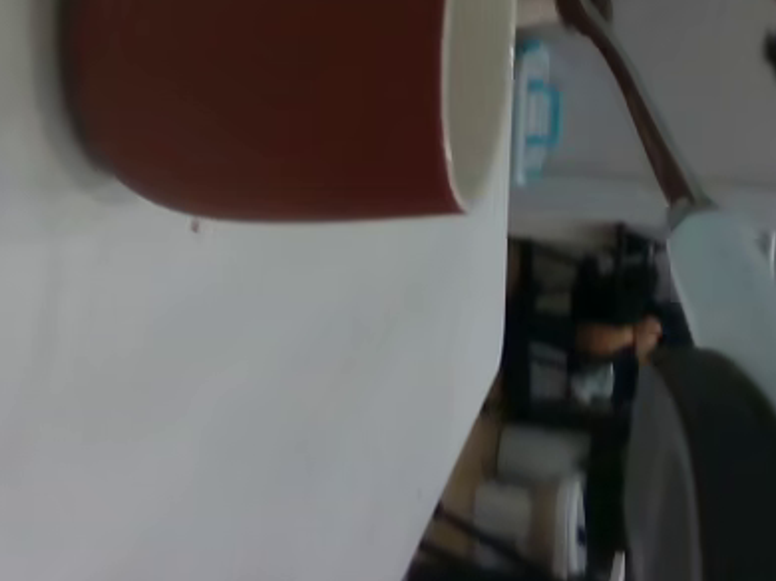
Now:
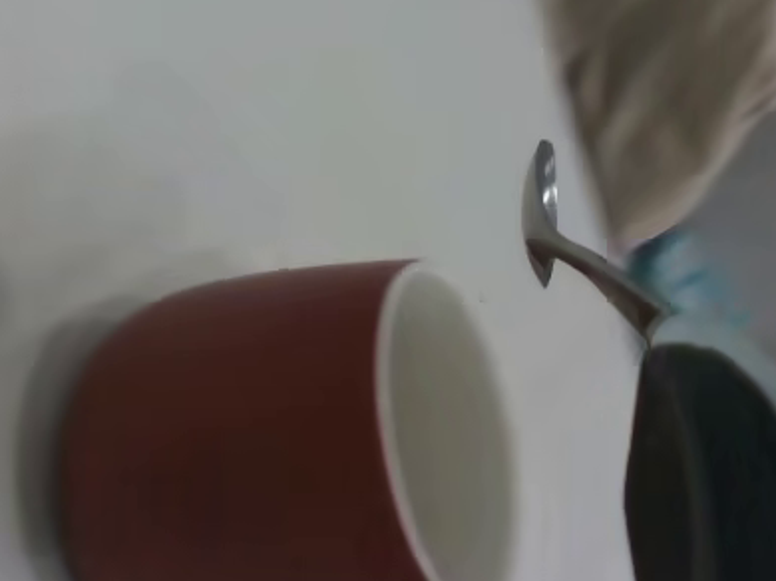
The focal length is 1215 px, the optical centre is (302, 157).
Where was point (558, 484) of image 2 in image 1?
hidden
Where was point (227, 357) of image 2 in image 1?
out of view
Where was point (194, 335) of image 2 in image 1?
out of view
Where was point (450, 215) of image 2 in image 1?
out of view
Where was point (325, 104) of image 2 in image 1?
out of view
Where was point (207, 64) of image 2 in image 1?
out of view
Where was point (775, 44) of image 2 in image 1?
out of view
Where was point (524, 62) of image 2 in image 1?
out of view
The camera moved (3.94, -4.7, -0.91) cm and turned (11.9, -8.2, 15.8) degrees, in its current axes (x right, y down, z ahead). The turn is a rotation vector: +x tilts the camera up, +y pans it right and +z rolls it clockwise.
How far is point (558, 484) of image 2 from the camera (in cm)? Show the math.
In image 1: hidden, so can't triangulate
Depth by eye ~ 60.9 cm
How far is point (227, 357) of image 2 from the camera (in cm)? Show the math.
In image 1: out of view, so can't triangulate
Depth by eye ~ 26.7 cm
